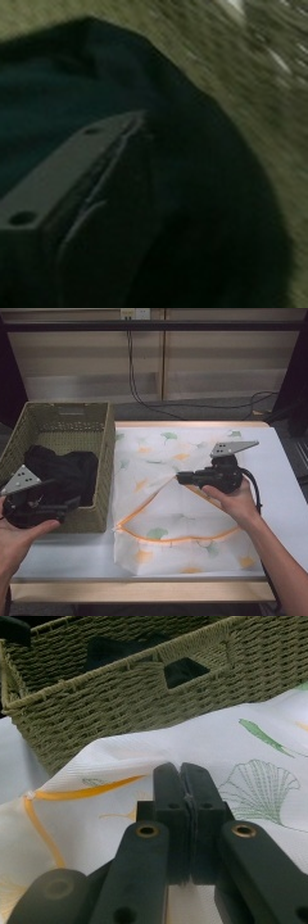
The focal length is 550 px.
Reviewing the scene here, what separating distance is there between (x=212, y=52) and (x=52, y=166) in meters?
0.231

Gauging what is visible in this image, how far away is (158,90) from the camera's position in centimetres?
24.9

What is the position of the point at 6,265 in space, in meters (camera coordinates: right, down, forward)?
(-0.016, 0.012, 0.070)

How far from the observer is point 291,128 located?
9.99 inches

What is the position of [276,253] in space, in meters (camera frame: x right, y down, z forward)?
(0.051, 0.042, 0.232)

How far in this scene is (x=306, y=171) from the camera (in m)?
0.263

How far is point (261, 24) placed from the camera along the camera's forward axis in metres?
0.228

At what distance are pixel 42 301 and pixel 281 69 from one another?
7.30 inches

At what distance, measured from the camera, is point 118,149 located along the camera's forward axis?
8.6 centimetres

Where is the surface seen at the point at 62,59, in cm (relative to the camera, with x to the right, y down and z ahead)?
(-4.4, -4.8, 29.6)

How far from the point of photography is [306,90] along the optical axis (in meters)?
0.223

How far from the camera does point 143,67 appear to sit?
0.260 m

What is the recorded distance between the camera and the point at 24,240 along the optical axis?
6.8 cm

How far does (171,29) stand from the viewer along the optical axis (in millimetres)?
349
